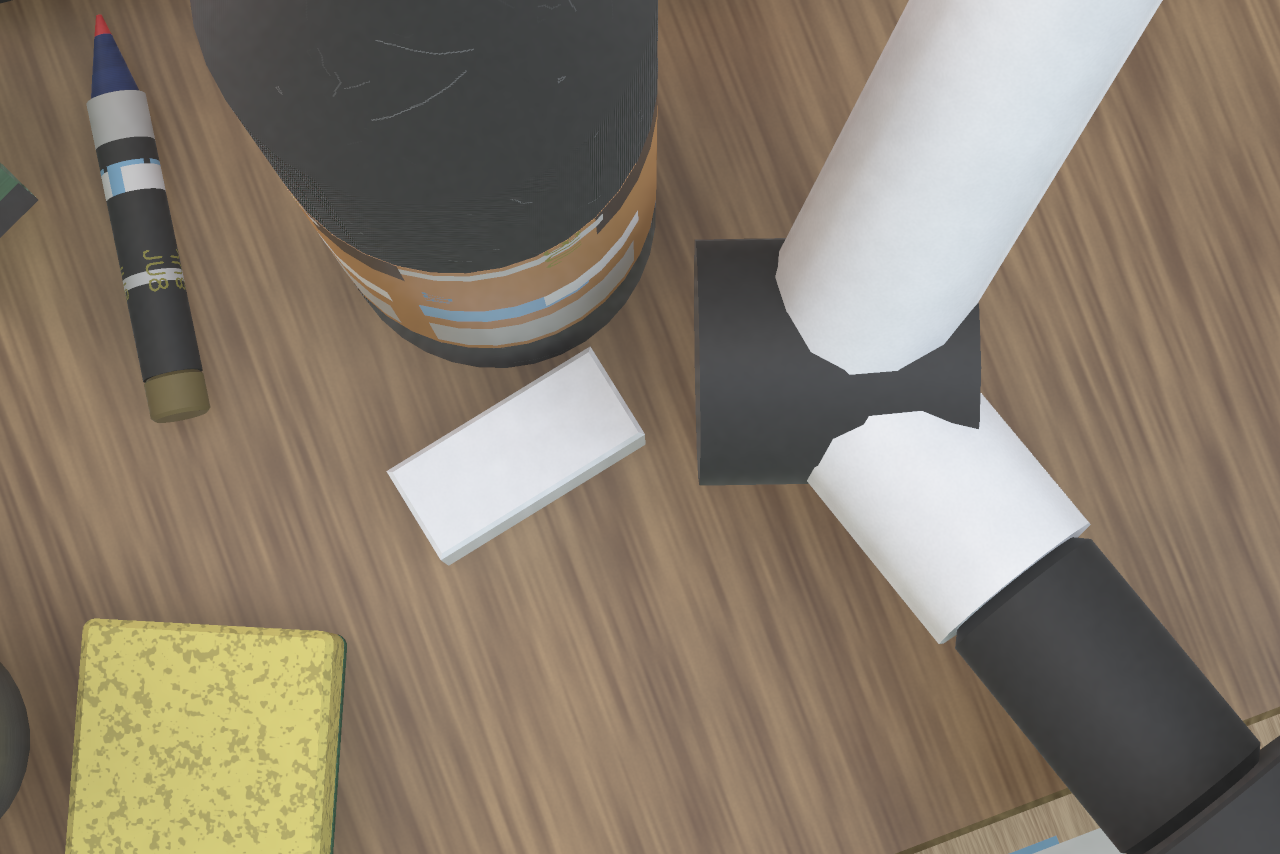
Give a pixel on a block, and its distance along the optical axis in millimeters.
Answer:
[517,456], 672 millimeters

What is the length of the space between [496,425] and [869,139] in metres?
0.158

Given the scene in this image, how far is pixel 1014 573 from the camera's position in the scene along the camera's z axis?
58.7 cm

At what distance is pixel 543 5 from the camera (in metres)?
0.446

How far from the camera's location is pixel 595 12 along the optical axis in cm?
45.9

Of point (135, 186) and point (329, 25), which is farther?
point (135, 186)

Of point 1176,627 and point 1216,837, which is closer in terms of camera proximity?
point 1216,837

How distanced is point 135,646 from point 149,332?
86 mm

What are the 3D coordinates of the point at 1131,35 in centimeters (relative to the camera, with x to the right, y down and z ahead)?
(10.1, -8.0, 52.4)

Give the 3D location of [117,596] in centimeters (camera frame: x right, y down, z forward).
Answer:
(-14.2, 4.6, 69.7)

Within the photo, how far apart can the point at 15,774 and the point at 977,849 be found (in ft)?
2.728

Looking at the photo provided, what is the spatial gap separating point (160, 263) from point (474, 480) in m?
0.106

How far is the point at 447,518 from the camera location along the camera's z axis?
67.0 centimetres

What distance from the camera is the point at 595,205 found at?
539 mm

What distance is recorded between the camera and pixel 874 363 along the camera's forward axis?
59.0 cm

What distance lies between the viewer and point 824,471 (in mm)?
605

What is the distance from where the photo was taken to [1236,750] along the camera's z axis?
0.582 meters

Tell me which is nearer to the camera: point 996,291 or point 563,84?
point 563,84
